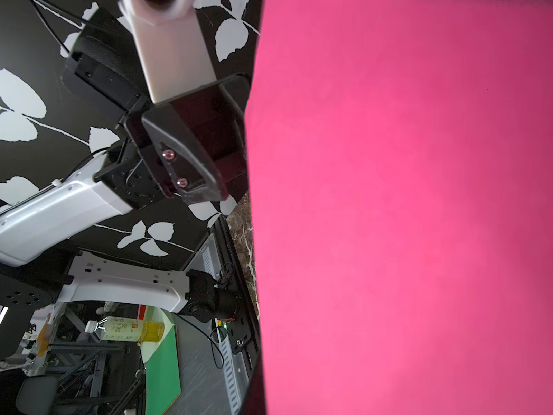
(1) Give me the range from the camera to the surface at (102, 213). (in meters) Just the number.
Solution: 0.255
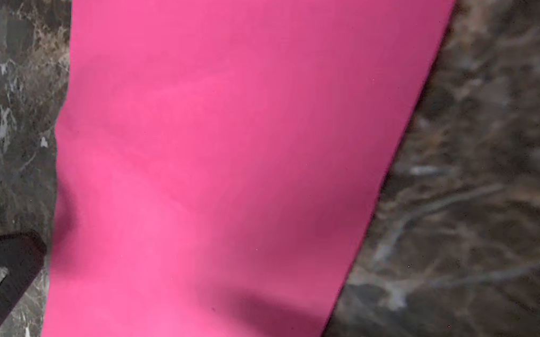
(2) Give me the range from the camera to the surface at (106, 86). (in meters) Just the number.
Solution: 0.142
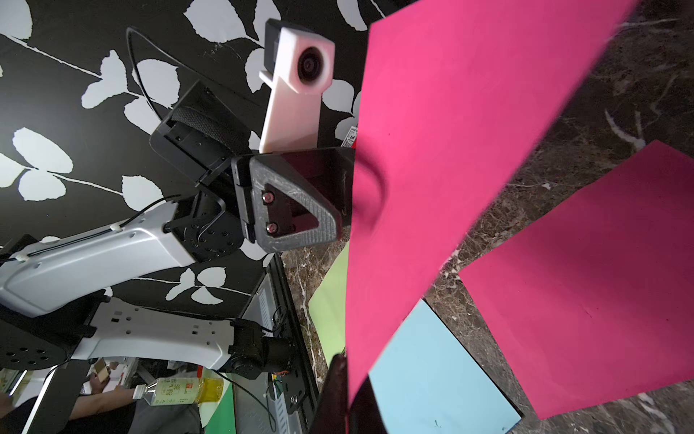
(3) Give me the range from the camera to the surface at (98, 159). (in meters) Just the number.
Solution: 0.501
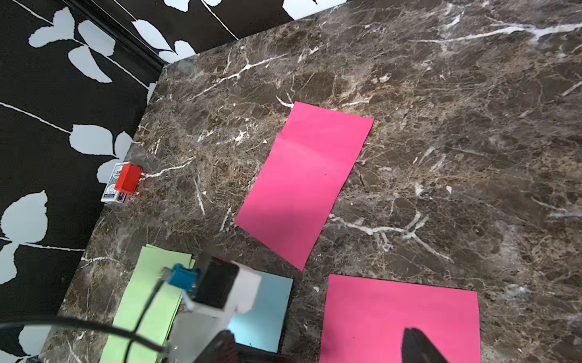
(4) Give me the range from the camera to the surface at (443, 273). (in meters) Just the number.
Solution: 0.247
